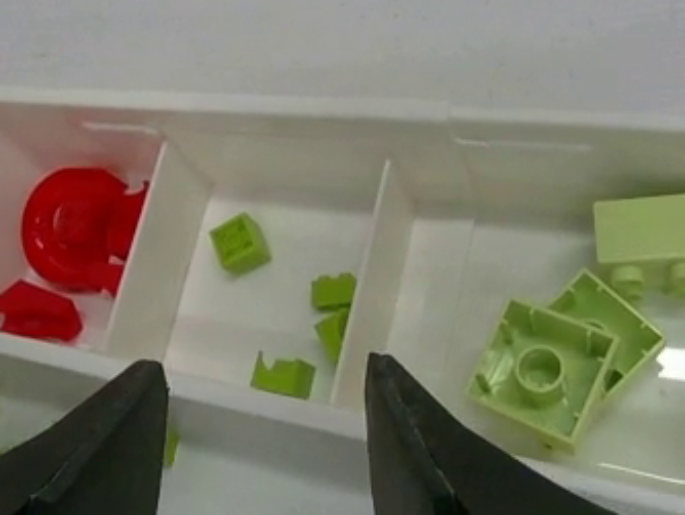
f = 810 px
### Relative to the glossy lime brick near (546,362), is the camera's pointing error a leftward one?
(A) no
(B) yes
(B)

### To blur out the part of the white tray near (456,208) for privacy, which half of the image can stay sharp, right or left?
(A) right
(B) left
(B)

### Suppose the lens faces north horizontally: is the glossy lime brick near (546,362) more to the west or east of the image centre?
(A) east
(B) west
(A)

